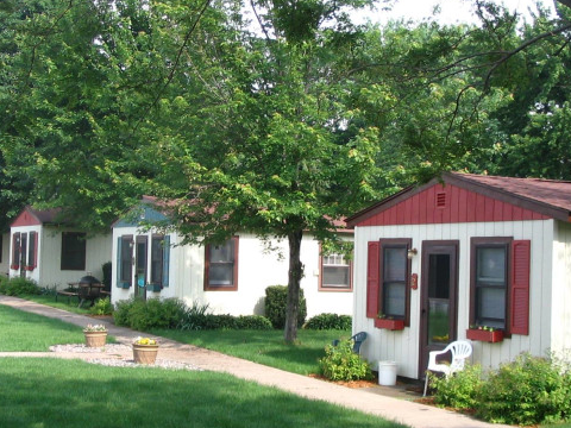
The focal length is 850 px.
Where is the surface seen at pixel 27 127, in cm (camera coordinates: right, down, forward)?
(-230, -77, 750)

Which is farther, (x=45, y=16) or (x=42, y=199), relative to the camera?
(x=42, y=199)

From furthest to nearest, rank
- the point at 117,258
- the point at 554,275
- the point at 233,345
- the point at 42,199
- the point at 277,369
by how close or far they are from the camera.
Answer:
the point at 42,199 > the point at 117,258 > the point at 233,345 > the point at 277,369 > the point at 554,275

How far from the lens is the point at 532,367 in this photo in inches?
396

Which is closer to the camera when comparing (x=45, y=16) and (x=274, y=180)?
(x=45, y=16)

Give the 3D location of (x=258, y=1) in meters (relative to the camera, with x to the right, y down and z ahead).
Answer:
(-0.42, -3.32, 13.19)

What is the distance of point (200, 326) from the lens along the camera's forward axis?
20039 mm

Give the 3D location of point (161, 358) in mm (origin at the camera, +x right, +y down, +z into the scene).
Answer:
(-2169, 2518, 14786)

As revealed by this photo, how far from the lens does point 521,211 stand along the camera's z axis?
11021 millimetres

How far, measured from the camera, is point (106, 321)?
2222 cm

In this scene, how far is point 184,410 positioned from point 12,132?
360 centimetres

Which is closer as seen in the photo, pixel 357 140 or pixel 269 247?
pixel 357 140

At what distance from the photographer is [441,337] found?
1231 centimetres

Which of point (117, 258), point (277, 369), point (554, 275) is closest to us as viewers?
point (554, 275)

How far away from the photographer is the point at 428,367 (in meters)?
11.6

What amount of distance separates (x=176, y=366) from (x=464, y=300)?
15.5ft

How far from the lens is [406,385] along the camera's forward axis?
12741 millimetres

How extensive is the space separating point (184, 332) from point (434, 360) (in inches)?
341

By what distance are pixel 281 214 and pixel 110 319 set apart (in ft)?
32.4

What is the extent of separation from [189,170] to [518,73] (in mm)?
8229

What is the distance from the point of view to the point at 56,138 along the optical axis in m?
27.8

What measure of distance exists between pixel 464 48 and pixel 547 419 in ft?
16.2

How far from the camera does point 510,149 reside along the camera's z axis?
75.6ft
